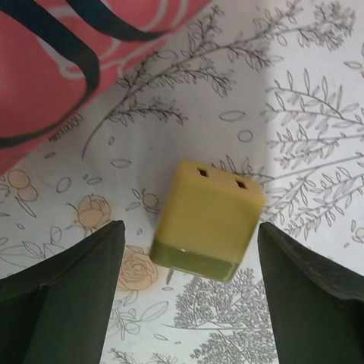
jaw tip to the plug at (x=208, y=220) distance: 1.5 centimetres.
